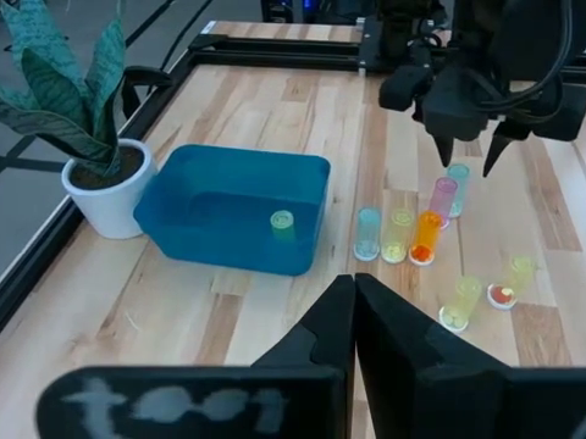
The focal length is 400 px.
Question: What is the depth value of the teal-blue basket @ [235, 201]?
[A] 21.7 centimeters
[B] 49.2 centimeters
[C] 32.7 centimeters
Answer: [B]

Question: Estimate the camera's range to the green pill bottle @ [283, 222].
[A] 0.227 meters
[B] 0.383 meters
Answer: [B]

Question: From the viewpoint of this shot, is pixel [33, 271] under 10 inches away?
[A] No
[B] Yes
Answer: [A]

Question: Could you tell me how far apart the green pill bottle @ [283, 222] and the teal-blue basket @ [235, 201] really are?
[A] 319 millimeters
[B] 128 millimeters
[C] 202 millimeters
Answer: [B]

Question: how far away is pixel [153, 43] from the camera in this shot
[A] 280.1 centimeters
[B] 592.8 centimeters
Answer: [A]

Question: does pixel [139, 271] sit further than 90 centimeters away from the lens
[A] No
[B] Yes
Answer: [A]

